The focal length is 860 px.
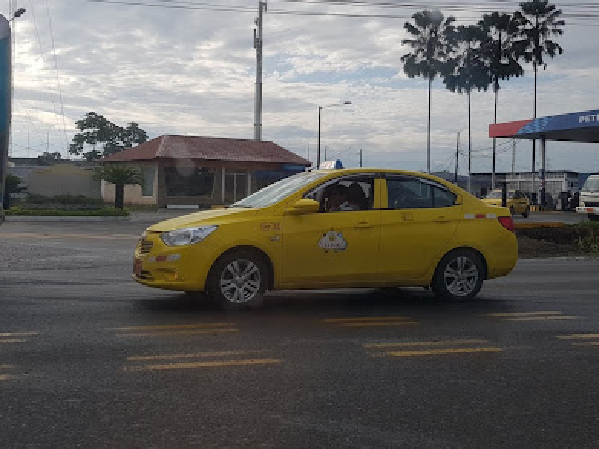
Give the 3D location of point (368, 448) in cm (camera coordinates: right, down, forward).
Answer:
(37, 119, 467)

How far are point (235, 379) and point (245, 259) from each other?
316 cm

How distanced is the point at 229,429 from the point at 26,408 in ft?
4.21

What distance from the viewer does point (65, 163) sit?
60.0 metres

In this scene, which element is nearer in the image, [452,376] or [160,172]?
[452,376]

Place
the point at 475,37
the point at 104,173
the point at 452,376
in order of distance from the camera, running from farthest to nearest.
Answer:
1. the point at 475,37
2. the point at 104,173
3. the point at 452,376

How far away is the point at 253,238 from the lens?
30.1 ft

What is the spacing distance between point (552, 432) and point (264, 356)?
8.60ft

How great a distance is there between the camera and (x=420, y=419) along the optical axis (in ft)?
17.3

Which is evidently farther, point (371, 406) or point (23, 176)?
point (23, 176)

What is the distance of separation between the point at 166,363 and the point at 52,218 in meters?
27.1

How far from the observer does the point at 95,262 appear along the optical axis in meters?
15.4

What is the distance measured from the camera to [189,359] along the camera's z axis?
22.3 ft

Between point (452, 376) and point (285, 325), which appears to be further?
point (285, 325)

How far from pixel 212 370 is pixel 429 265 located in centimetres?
442

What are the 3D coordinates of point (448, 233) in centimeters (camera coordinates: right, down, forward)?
(176, 11, 1026)

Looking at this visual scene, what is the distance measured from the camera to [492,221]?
34.8 ft

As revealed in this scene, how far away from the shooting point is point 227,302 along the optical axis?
9.24 metres

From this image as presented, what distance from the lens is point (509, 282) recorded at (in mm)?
13493

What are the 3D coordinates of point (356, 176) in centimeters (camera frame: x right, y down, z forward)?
(66, -56, 1002)

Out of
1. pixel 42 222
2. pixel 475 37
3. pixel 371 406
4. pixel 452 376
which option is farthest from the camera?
pixel 475 37

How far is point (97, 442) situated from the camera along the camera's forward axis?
4.62 meters

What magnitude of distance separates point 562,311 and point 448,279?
136cm
